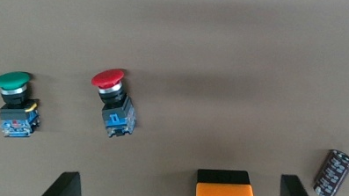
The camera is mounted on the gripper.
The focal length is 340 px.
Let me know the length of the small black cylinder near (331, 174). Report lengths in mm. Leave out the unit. 65
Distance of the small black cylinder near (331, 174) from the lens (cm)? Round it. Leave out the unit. 45
